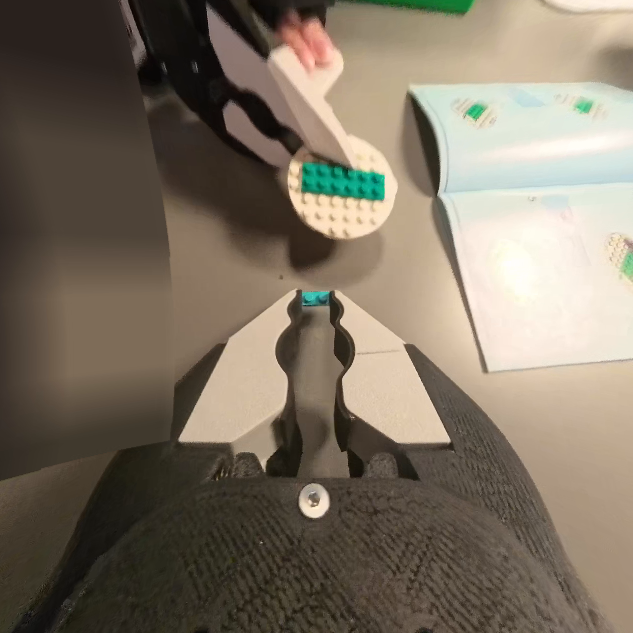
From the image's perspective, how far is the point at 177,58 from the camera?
0.16 m

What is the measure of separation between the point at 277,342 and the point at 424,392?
0.05 metres

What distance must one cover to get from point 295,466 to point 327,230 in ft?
0.41

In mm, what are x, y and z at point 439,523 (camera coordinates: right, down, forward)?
(22, 37, 47)

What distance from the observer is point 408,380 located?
0.263 ft

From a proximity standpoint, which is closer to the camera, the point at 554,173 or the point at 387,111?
the point at 554,173

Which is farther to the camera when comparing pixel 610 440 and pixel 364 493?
pixel 610 440

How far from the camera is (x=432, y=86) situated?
0.23 m

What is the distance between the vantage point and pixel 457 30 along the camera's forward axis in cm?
25.8

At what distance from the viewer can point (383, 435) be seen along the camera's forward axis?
0.214ft

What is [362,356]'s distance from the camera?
0.09m

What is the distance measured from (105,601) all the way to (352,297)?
14.9 cm

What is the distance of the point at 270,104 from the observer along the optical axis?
146 mm

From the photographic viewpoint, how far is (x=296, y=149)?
0.16 m

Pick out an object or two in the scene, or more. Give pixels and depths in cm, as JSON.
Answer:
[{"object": "plate", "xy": [346, 219], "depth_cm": 14.9}, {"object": "long green brick", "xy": [342, 181], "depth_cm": 15.1}, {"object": "grey table", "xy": [239, 260], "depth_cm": 17.4}, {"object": "open pale-blue instruction booklet", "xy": [548, 239], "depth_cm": 18.0}, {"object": "small teal two-stud brick", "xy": [315, 298], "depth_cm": 15.1}]

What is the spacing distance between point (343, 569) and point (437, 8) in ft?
1.40

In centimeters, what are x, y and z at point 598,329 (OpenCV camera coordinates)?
(17.1, 0.8, 16.1)
